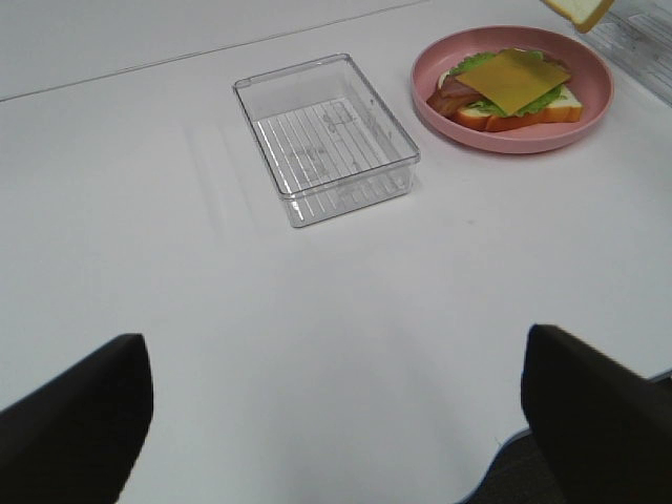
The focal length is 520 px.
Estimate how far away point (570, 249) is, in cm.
44.2
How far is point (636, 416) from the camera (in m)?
0.08
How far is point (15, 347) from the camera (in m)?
0.41
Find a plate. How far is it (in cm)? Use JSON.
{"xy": [591, 83], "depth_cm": 56.3}
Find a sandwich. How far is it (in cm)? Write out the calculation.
Position in the image: (515, 88)
Edge pixels: (427, 100), (567, 81)
Size in the image = √((567 − 427)² + (100 − 81)²) = 141 px
True size ≈ 14.5 cm
Distance from the camera = focal length × true size ÷ size in the image = 520 × 14.5 ÷ 141 = 53.5 cm
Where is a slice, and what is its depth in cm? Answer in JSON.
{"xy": [565, 109], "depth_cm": 53.1}
